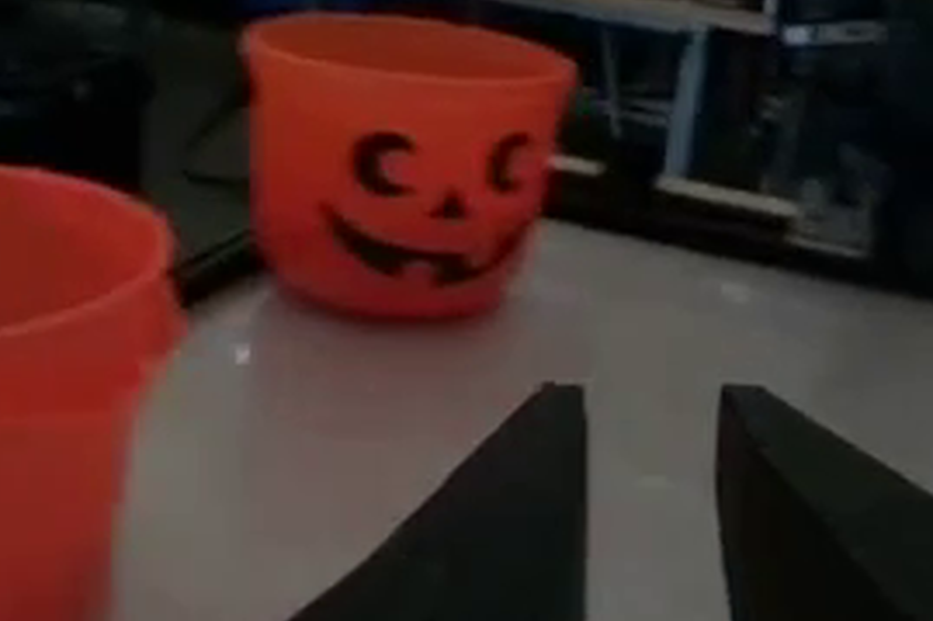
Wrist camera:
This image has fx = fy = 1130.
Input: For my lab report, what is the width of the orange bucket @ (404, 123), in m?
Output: 0.147 m, roughly.
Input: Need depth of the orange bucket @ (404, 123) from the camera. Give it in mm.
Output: About 526 mm from the camera.
